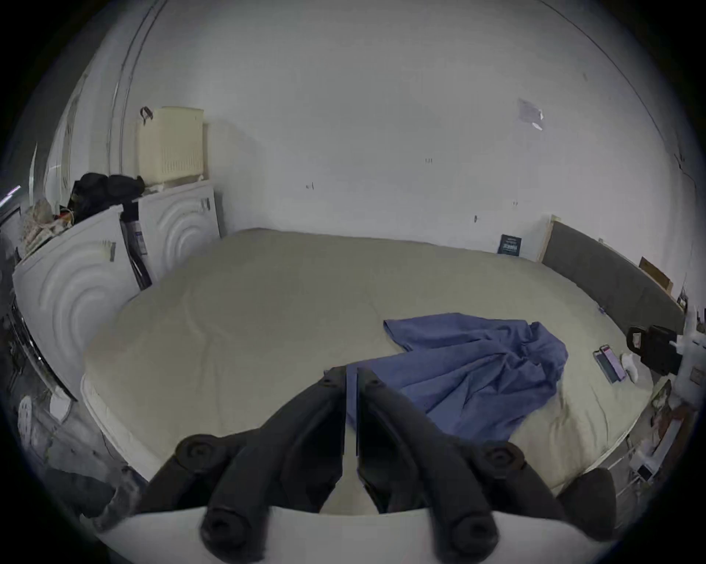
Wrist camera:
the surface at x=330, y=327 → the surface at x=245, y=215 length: 110.0 centimeters
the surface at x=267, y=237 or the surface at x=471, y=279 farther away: the surface at x=267, y=237
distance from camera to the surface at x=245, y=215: 118.7 centimeters
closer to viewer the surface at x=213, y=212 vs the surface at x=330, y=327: the surface at x=330, y=327
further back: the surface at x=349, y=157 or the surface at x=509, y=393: the surface at x=349, y=157
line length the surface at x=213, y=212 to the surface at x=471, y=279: 140.9 centimeters
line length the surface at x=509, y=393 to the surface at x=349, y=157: 117.2 centimeters
